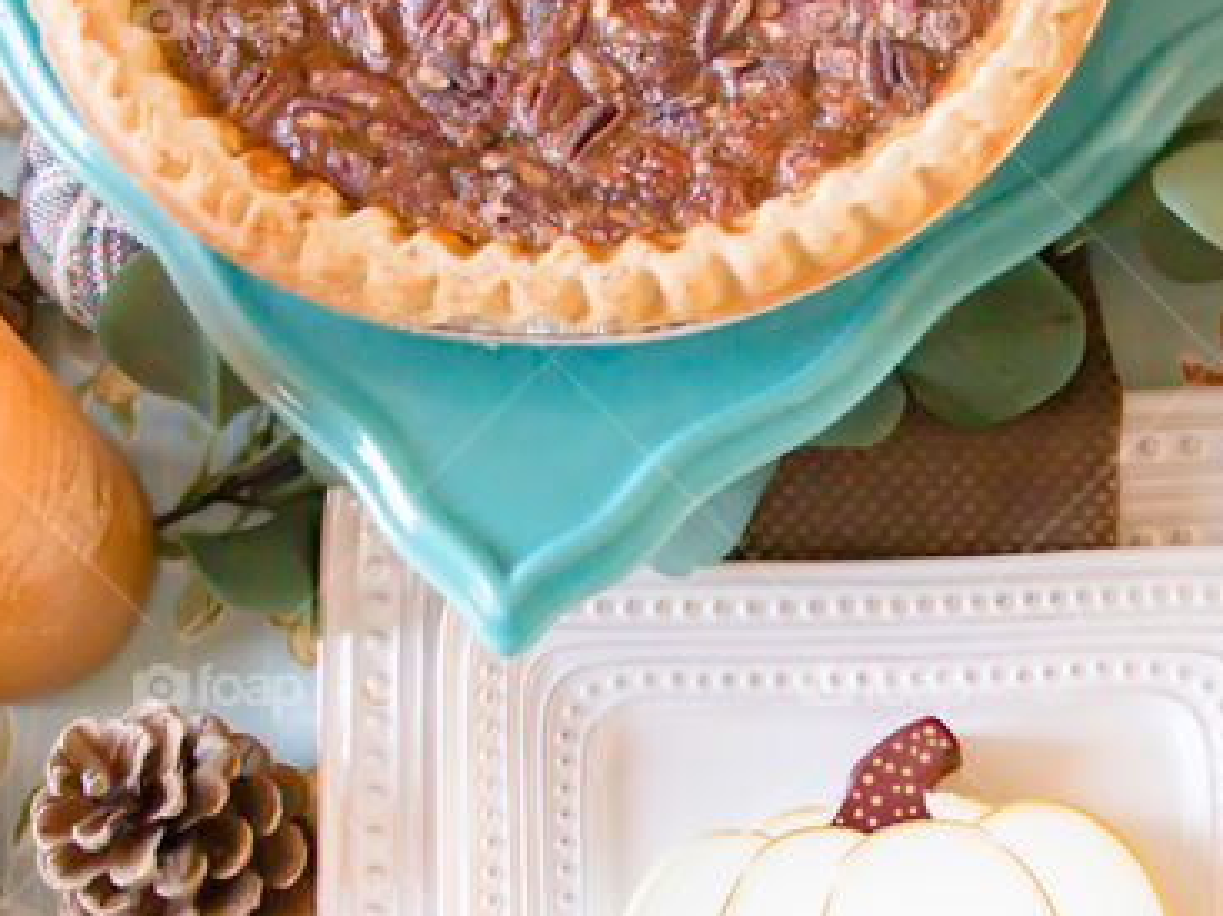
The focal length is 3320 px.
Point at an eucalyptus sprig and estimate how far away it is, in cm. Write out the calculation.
Position in the image: (241, 461)
Endpoints: (124, 264), (301, 617)
Size in the image = sqrt((301 - 124)**2 + (617 - 264)**2) = 395 px
Physical size ~ 9.0 cm
Depth = focal length * physical size / size in the image = 3320 * 9.0 / 395 = 75.6 cm
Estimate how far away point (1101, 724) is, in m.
0.75
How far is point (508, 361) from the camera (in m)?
0.68
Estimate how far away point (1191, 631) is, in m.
0.74
